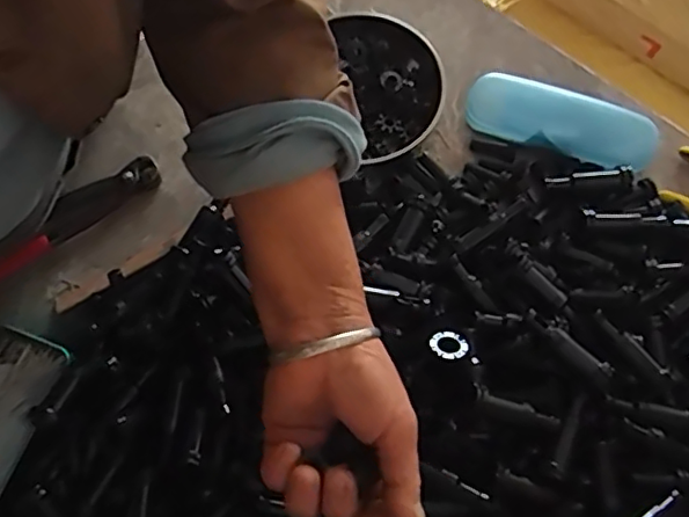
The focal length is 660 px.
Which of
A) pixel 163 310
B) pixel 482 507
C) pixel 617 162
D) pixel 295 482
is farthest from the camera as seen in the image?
pixel 617 162

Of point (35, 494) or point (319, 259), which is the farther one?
point (35, 494)

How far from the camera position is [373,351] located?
0.346m

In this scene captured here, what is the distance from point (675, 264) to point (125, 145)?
448 millimetres

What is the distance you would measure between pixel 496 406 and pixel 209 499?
0.192 meters

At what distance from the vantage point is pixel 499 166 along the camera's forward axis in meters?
0.528

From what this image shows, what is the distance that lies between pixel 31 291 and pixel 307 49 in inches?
12.29

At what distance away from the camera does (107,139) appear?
0.558 meters

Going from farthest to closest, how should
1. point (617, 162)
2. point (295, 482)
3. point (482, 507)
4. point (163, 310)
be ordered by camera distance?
point (617, 162) > point (163, 310) > point (482, 507) > point (295, 482)

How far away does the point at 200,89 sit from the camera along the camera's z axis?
1.102 feet

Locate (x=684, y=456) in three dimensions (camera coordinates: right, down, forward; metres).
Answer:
(0.230, 0.133, 0.436)

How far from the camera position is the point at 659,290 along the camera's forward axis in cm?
47.8

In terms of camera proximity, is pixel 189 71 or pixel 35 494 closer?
pixel 189 71

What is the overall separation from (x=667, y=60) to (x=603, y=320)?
1008 millimetres

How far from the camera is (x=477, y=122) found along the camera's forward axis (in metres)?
0.542

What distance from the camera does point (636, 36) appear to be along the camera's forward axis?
4.105 feet

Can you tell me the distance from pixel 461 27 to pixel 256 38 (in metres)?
0.333

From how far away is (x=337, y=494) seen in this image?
335 mm

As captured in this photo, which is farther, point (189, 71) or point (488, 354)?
point (488, 354)

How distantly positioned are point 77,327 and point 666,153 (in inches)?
19.08

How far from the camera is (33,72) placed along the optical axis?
26.4cm

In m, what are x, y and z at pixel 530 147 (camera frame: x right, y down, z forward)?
(0.152, -0.089, 0.533)

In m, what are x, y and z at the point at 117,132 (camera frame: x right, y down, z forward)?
(-0.189, -0.104, 0.557)
